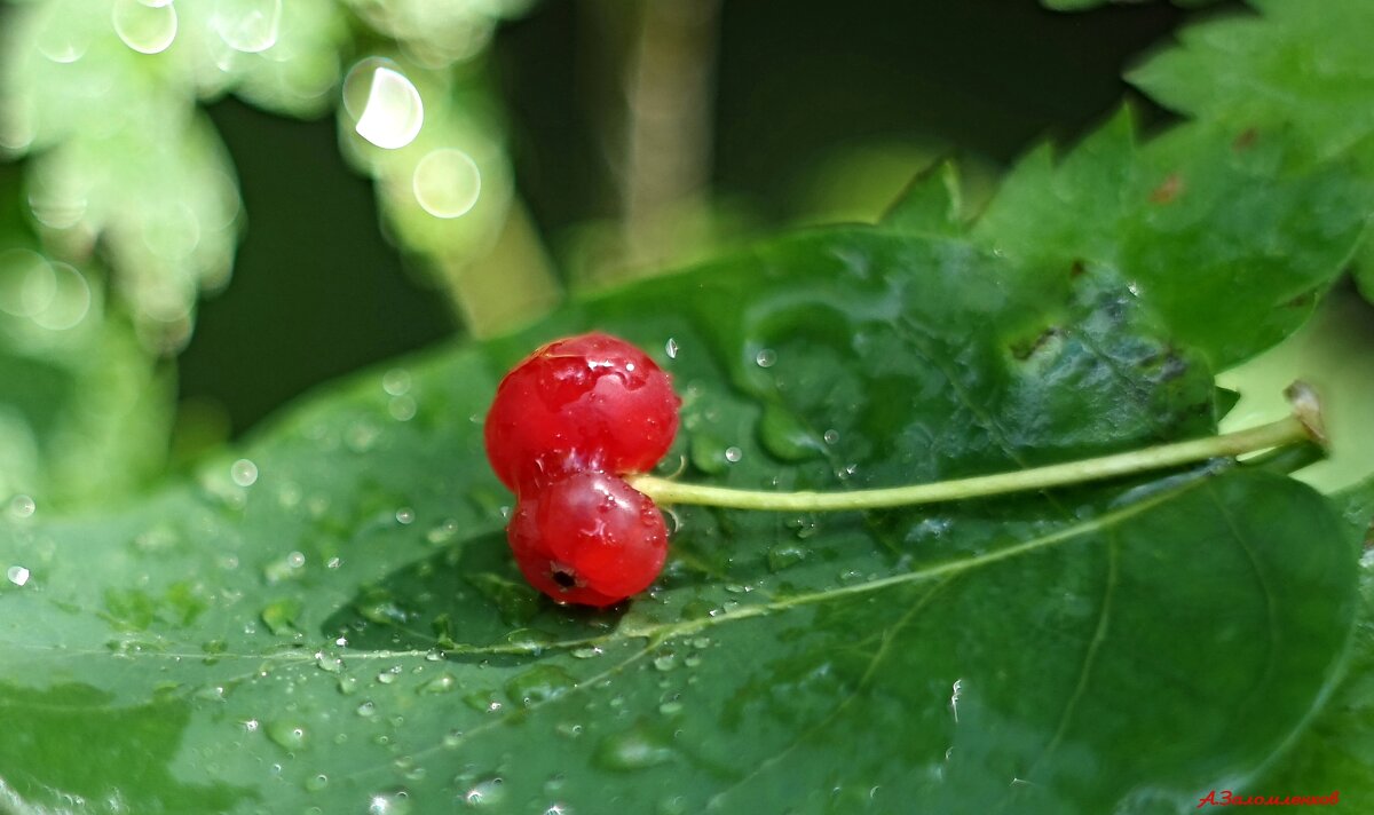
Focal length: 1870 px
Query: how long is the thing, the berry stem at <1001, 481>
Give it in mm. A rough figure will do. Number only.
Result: 26
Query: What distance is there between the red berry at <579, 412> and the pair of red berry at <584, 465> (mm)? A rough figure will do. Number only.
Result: 2
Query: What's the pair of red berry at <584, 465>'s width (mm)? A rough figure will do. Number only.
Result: 7
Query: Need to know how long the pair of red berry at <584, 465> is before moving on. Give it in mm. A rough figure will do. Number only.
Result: 10
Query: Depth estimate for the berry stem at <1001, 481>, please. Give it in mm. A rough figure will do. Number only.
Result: 72
